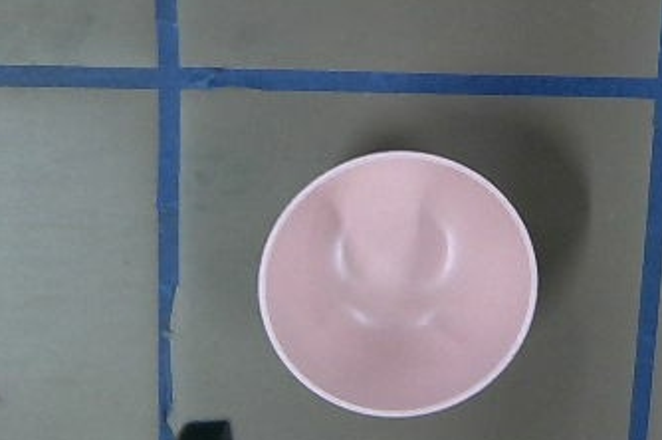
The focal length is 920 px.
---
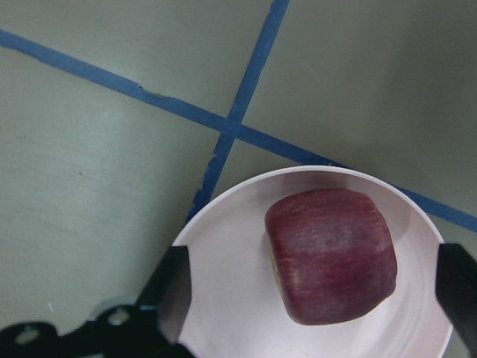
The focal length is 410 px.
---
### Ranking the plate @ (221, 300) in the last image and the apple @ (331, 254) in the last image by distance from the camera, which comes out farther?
The plate, I'd say.

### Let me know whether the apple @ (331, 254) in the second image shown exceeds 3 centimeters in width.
yes

